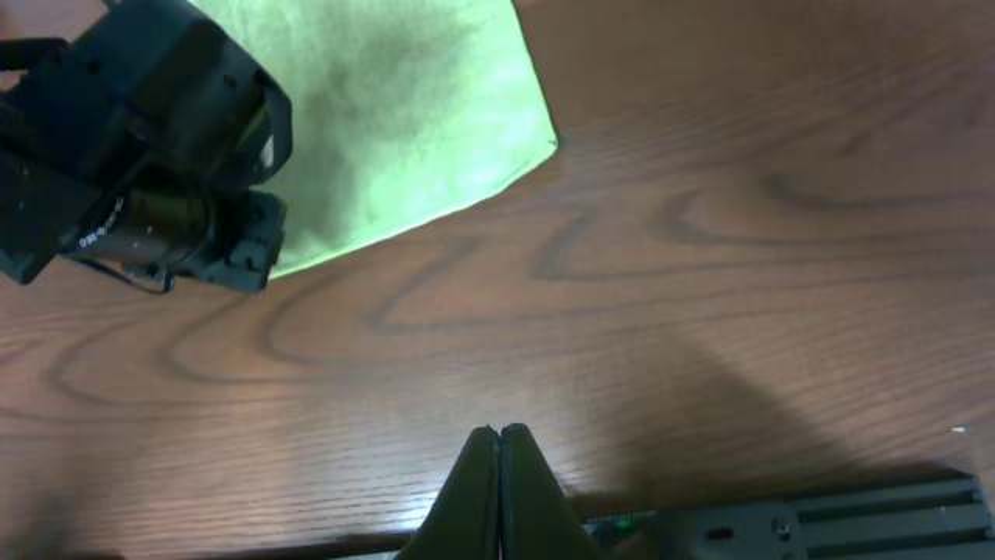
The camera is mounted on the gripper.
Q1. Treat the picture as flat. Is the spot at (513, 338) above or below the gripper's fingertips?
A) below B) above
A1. B)

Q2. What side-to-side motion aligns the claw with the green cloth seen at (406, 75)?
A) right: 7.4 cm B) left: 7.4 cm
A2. B)

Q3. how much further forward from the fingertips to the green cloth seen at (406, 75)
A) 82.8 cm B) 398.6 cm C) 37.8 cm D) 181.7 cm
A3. C)

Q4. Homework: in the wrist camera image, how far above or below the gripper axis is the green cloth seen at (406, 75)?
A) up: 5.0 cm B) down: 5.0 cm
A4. A)

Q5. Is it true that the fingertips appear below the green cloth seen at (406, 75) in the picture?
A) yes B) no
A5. A)

